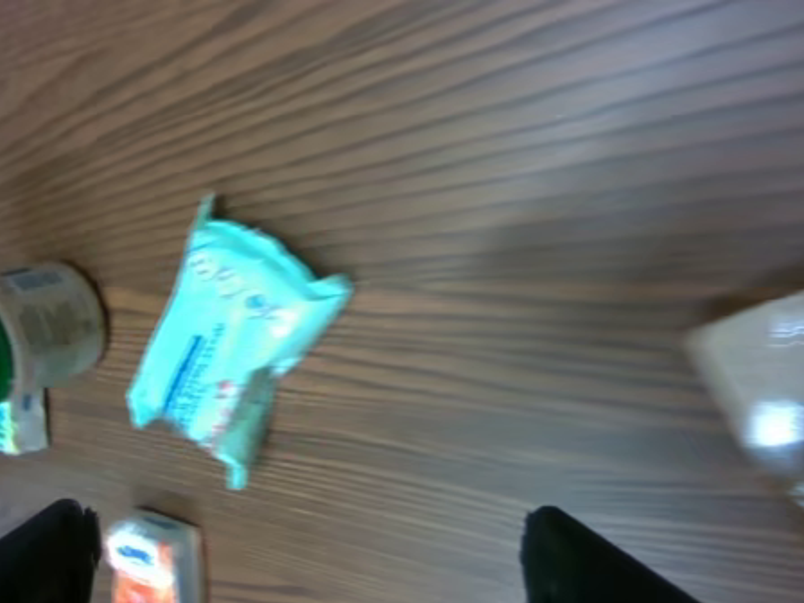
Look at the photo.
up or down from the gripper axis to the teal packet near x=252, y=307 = down
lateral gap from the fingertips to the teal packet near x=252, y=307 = 3.0 centimetres left
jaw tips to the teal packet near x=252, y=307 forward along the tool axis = 15.5 centimetres
